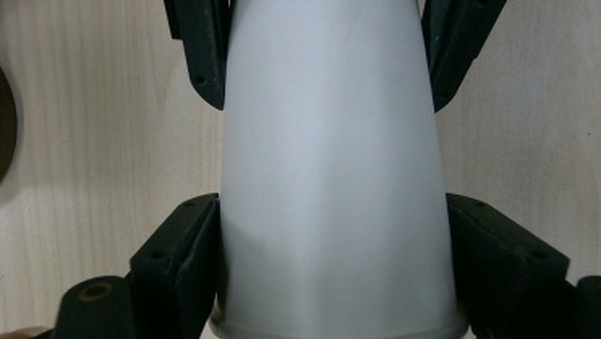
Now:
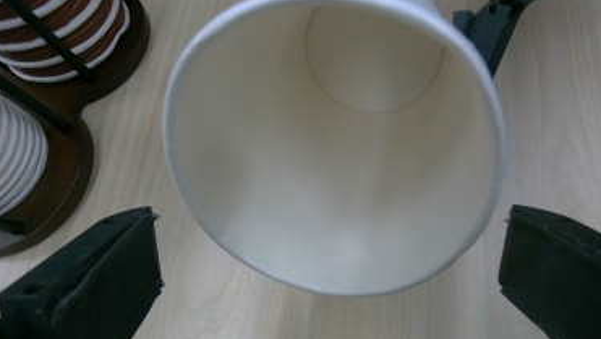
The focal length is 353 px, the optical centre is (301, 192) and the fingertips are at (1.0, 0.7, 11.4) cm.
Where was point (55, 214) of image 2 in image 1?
out of view
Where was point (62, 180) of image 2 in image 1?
out of view
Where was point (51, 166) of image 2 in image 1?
out of view
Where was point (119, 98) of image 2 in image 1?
[11, 6]
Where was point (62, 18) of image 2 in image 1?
out of view
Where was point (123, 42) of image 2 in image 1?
out of view
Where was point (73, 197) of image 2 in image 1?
[5, 141]
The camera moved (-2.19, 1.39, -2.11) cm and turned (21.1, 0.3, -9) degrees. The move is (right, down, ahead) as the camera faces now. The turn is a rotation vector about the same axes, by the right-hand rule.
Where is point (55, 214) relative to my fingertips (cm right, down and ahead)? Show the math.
Match in image 1: out of view, so can't triangulate
Estimated depth ~ 19.9 cm
Right of the camera = (x - centre x) * depth / focal length = (55 - 301) * 19.9 / 353 = -13.9 cm
Down from the camera = (y - centre y) * depth / focal length = (214 - 192) * 19.9 / 353 = 1.2 cm
Offset = (right, down, depth) - fingertips = (-13.9, 1.2, 19.9) - (1.0, 0.7, 11.4) = (-14.9, 0.5, 8.5) cm
If I closed now, would that point be between the fingertips? no
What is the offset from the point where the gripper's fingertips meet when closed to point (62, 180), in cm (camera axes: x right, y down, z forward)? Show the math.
Match in image 1: out of view, so can't triangulate
Estimated depth ~ 20.4 cm
Right of the camera ~ -14.0 cm
Down from the camera ~ -0.7 cm
Offset = (right, down, depth) - fingertips = (-14.0, -0.7, 20.4) - (1.0, 0.7, 11.4) = (-15.0, -1.4, 9.0) cm
If I closed now, would that point be between the fingertips? no
